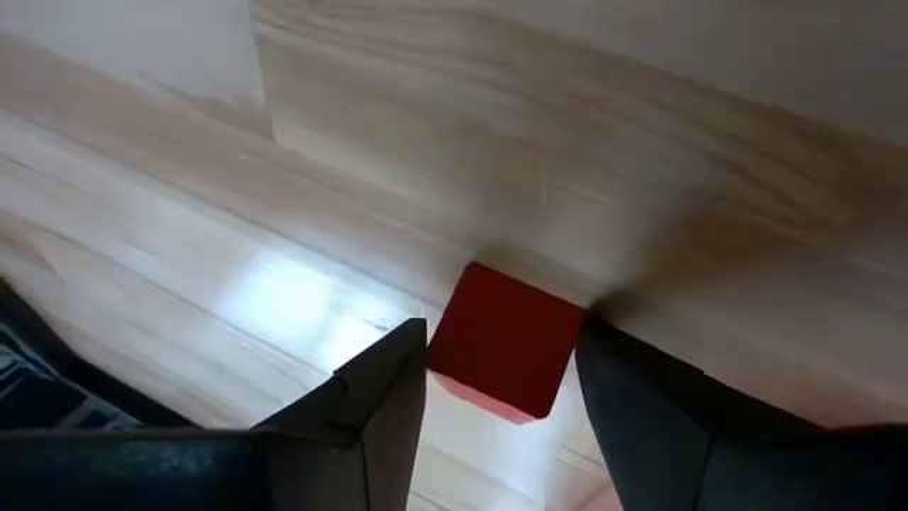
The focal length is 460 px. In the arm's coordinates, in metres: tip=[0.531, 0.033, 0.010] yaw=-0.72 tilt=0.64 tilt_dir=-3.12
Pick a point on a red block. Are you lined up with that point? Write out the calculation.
Red block: at (507, 338)
Where the gripper would land if lowered vertically: (500, 340)
Error right in the picture ≈ 0.003 m
Error up in the picture ≈ 0.010 m
Picture right, in the arm's axes = (cos(yaw), sin(yaw)) = (cos(-0.72), sin(-0.72)) = (0.752, -0.659)
Picture up, in the arm's axes = (-sin(yaw), cos(yaw)) = (0.659, 0.752)
Move = error right * picture right + error up * picture up = 0.003 * (0.752, -0.659) + 0.010 * (0.659, 0.752) = (0.009, 0.006) m
Target = tip + move = (0.531, 0.033) + (0.009, 0.006) = (0.540, 0.039) m
Distance to move = sqrt(0.009^2 + 0.006^2) = 0.011 m
Lined up (within 0.02 m)? 0.011 < 0.02, so yes
